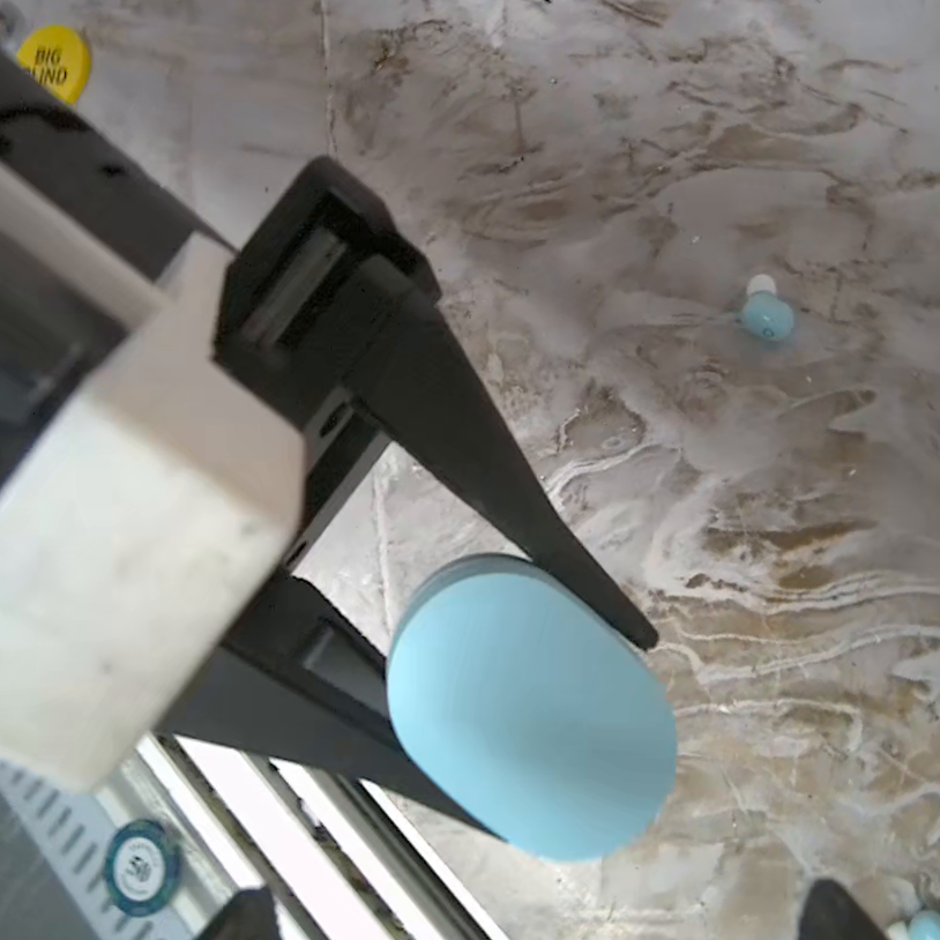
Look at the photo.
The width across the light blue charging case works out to 4.0 cm.
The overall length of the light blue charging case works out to 5.9 cm.
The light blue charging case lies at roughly 13.9 cm from the camera.
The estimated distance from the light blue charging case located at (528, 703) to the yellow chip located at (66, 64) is 47.7 cm.
